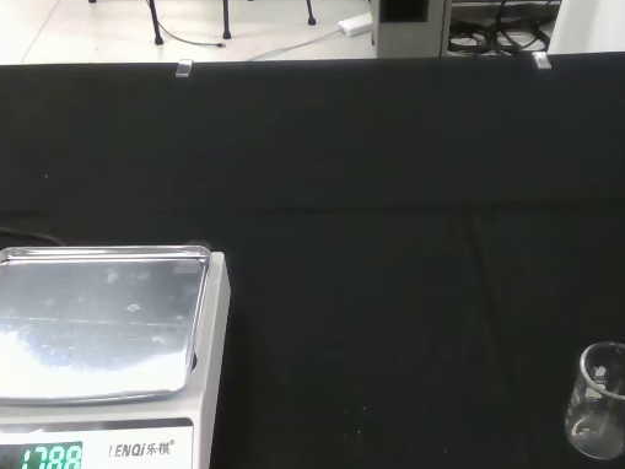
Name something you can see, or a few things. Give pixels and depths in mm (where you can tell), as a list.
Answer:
- beaker (612, 399)
- scale (80, 378): 552 mm

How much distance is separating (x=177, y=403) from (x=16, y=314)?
0.157 metres

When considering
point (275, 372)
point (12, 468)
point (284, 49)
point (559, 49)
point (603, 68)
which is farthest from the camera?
point (284, 49)

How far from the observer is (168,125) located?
36.83 inches

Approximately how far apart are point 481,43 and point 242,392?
6.640 ft

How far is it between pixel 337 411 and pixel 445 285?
0.585ft

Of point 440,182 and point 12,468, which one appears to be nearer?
point 12,468

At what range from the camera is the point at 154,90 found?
3.288 ft

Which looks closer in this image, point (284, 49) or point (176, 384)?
point (176, 384)

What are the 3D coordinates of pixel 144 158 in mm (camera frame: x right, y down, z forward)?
(-194, -87, 880)

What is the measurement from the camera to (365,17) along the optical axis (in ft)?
8.536

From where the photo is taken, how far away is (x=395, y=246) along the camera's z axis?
0.755 m

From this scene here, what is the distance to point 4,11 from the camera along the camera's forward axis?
2730 millimetres

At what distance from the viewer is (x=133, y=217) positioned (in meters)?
0.798

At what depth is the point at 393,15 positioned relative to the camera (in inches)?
88.36

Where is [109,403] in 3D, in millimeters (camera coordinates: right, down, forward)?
(-142, 119, 539)

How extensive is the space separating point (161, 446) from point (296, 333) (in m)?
0.175

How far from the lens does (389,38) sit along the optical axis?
2283mm
